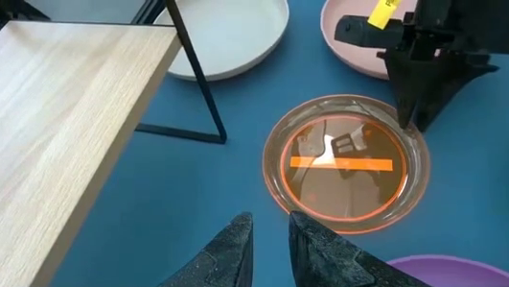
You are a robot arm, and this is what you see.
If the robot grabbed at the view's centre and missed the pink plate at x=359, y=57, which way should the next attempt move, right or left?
Right.

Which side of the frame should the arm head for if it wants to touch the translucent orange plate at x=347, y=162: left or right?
Right.

